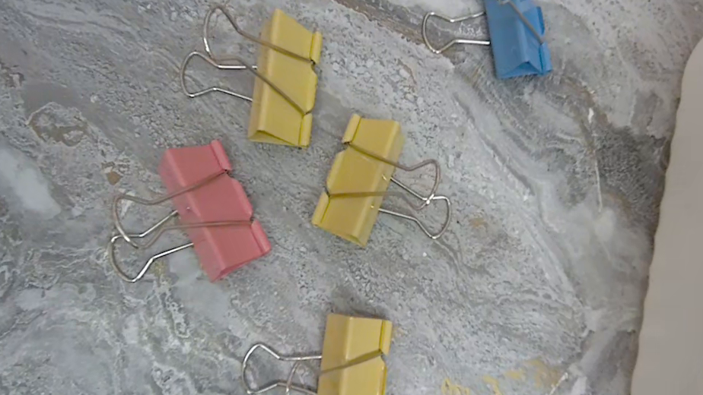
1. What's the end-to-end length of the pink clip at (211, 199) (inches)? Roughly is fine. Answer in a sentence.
Judging from the image, the pink clip at (211, 199) is about 2 inches long.
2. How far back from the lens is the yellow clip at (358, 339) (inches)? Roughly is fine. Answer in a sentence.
The range from the camera to the yellow clip at (358, 339) is 8 inches.
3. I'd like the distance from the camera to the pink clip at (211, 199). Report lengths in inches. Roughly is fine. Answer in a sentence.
The camera is separated from the pink clip at (211, 199) by 8 inches.
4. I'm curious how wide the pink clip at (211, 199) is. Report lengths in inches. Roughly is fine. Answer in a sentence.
To grasp the pink clip at (211, 199), the gripper must open about 1 inch.
